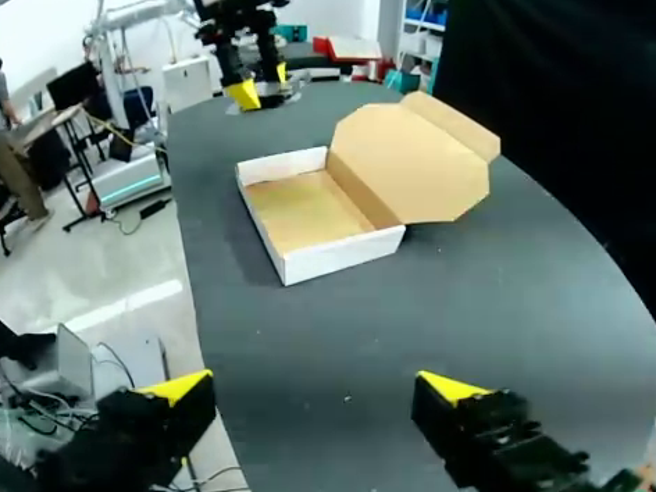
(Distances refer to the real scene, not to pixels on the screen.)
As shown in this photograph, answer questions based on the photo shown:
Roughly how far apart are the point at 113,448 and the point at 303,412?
7.69 inches

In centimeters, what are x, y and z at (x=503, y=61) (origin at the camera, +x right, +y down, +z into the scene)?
(65.0, -68.1, 76.2)

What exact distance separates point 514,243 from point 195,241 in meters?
0.450

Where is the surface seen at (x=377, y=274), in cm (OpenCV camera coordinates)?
(5.5, 3.1, 31.8)

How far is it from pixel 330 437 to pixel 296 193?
31.2cm

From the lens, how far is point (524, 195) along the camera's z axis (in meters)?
0.480

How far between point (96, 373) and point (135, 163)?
1.163 m

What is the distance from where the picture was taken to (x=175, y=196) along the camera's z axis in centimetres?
40.6

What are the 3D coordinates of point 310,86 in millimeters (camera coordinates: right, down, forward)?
(-48, -508, 829)

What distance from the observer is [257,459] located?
7.05 inches

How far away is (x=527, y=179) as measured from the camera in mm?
528

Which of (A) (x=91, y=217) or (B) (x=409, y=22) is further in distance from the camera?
(B) (x=409, y=22)

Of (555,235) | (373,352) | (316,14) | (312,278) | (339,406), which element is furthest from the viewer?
(316,14)

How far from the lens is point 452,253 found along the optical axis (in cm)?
34.9

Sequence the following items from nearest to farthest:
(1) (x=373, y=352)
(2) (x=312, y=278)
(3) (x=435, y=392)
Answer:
(3) (x=435, y=392), (1) (x=373, y=352), (2) (x=312, y=278)

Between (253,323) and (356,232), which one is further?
(356,232)

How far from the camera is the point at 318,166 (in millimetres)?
444

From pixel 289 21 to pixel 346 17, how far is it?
29.41 inches

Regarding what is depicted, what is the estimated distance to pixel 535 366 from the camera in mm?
240

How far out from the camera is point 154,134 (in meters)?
1.596

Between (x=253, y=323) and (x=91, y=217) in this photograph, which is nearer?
(x=253, y=323)

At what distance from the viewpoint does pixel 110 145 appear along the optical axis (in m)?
1.398

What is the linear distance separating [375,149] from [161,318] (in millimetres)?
1096
